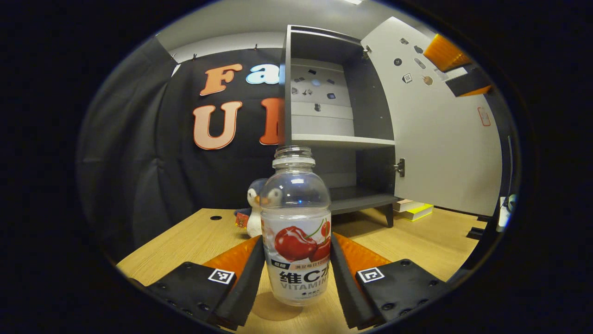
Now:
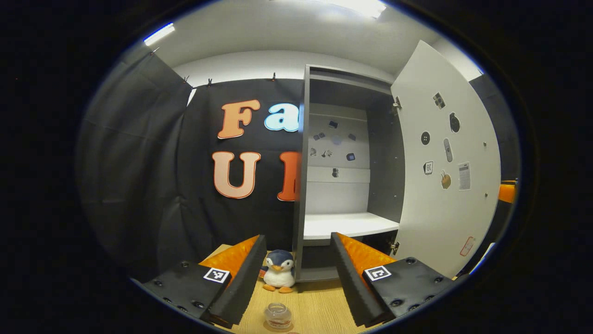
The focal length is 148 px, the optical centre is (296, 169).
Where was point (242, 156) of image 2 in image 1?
[224, 106]
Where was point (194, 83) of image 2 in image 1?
[180, 60]
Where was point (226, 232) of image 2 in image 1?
[206, 192]
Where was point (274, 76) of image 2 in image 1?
[256, 46]
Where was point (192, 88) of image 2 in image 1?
[177, 63]
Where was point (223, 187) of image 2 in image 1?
[203, 140]
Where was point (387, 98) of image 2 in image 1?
[359, 50]
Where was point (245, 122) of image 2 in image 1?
[227, 80]
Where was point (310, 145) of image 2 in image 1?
[292, 86]
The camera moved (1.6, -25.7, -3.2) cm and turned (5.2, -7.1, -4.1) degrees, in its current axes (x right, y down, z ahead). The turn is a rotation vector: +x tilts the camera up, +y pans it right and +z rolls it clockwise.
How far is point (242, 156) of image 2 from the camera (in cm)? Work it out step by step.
Match in image 1: (224, 106)
Lens distortion: too large to triangulate
Depth by eye ≈ 77.6 cm
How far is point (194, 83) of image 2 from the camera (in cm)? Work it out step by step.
Match in image 1: (180, 60)
Lens distortion: too large to triangulate
Depth by eye ≈ 79.9 cm
